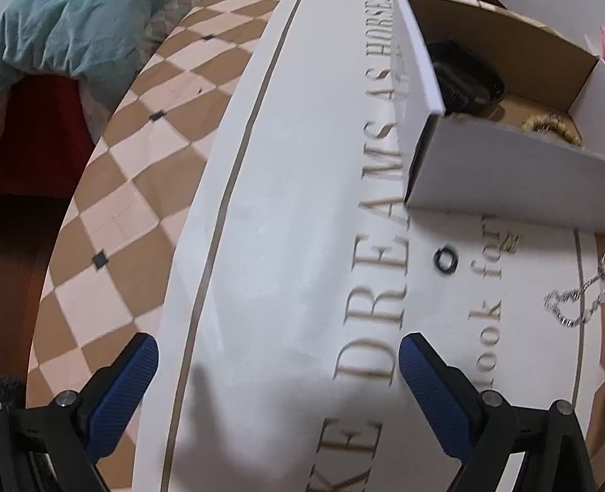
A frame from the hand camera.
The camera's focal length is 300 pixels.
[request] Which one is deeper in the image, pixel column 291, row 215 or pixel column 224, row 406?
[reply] pixel column 291, row 215
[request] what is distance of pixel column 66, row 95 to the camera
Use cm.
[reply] 26.5
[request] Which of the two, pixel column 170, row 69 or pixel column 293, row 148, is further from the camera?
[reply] pixel column 170, row 69
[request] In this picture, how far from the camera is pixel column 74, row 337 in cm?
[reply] 14.8
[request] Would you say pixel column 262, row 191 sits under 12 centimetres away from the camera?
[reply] no
